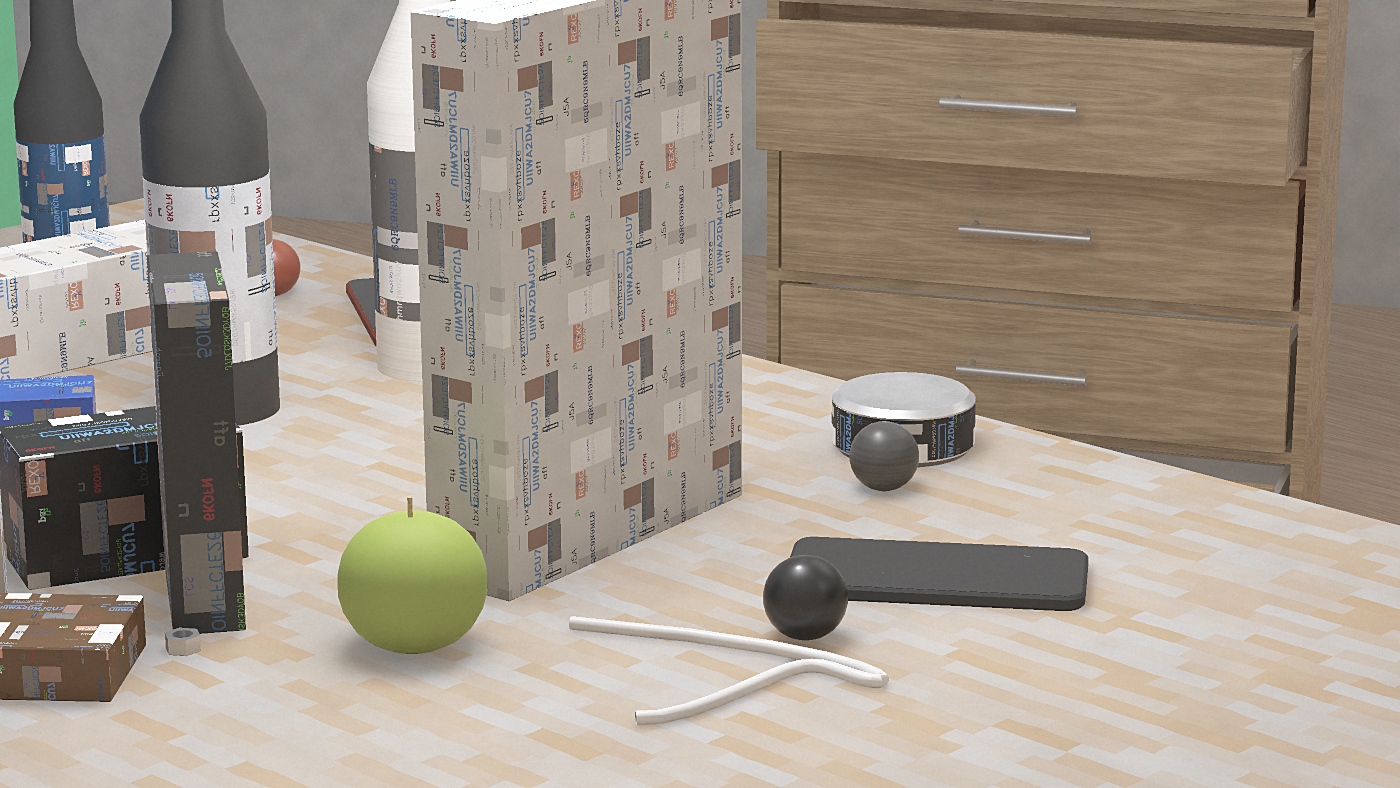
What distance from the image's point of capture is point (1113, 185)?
335.4 cm

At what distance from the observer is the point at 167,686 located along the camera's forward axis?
152.4cm

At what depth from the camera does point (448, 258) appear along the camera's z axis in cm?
159.7

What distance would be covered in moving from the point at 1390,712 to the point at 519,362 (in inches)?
18.29

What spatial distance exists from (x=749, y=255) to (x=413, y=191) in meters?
2.911

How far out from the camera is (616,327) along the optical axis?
5.460 ft

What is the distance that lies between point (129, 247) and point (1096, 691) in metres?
0.819

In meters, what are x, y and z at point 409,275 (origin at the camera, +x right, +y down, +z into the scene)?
(-0.183, -0.075, 1.984)

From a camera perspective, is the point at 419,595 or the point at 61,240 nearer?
the point at 419,595

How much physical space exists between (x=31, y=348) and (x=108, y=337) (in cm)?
5.7

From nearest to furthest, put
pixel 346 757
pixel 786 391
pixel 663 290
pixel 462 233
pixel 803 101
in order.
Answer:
pixel 346 757, pixel 462 233, pixel 663 290, pixel 786 391, pixel 803 101

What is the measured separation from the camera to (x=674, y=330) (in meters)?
1.707

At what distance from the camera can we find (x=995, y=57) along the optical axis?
326.1 centimetres

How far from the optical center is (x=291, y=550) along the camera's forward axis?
5.599 ft

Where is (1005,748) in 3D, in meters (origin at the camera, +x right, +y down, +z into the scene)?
(0.141, 0.163, 1.448)

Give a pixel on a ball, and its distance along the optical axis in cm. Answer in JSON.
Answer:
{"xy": [884, 456], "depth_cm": 177.3}

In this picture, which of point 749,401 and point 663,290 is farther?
point 749,401

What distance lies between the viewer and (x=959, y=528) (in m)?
1.735
